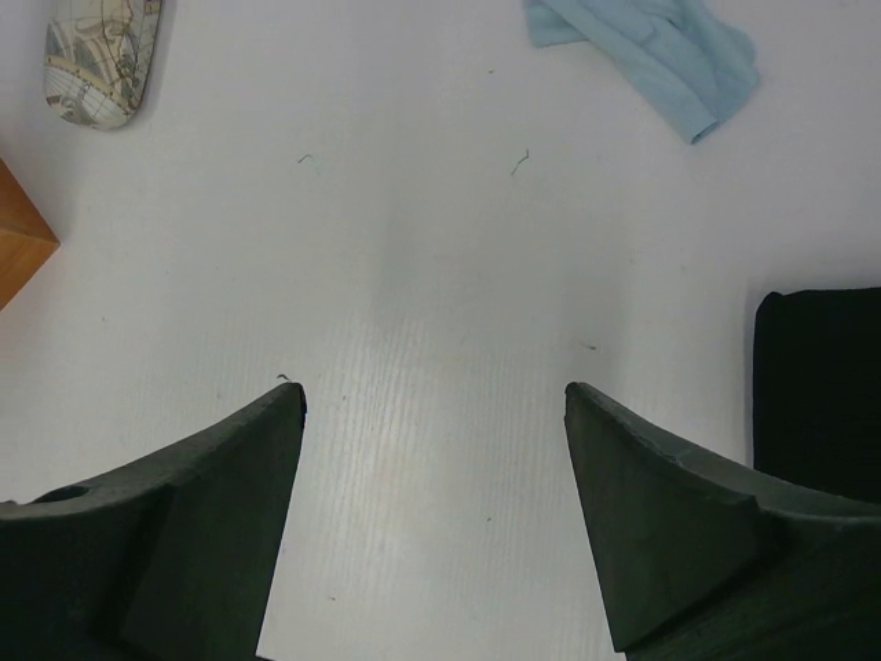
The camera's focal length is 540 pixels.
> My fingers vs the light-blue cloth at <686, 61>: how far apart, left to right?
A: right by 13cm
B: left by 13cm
A
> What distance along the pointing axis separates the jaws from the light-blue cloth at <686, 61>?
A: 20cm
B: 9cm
A
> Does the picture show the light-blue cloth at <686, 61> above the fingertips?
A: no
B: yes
B
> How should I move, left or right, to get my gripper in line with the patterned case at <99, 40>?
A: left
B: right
A
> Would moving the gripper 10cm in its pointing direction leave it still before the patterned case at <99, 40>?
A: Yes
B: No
A
